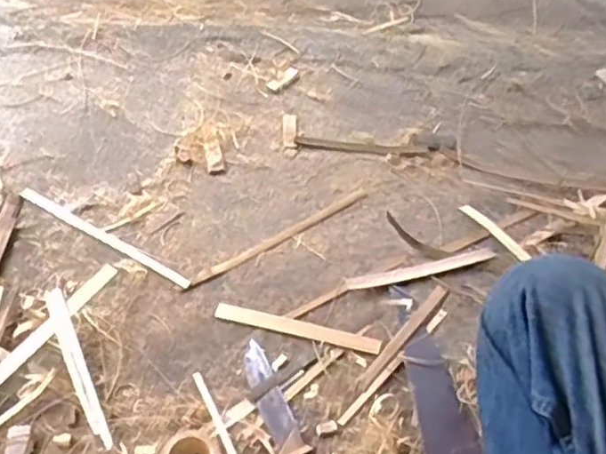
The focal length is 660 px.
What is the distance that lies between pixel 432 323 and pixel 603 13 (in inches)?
40.58

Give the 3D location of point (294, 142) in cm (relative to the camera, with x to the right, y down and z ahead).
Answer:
(-1.6, -14.6, 115.3)

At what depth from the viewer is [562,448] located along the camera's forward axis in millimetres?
501

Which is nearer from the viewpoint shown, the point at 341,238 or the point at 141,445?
the point at 141,445

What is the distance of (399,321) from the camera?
0.908 m

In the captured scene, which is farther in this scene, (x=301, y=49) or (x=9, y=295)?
(x=301, y=49)

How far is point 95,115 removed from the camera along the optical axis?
1187mm

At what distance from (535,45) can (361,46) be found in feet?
1.238

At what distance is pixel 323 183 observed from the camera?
1.090m

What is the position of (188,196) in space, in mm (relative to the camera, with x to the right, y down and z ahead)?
(-184, -48, 1055)

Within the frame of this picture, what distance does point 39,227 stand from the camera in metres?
1.003

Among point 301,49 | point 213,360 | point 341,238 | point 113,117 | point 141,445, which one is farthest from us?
point 301,49

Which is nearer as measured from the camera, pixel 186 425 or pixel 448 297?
pixel 186 425

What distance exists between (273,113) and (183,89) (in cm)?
18.0

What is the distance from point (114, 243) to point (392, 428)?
1.575 feet

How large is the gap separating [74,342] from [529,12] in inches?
49.06

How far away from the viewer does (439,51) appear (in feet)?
4.436

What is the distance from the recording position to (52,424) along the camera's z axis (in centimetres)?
79.1

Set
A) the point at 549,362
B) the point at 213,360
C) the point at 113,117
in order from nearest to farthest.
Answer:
the point at 549,362, the point at 213,360, the point at 113,117

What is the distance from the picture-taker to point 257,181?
1.089 m

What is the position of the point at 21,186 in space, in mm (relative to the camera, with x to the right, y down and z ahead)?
(-456, -66, 1061)

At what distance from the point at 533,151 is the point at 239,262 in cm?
55.0

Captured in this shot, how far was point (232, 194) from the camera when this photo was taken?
3.501ft
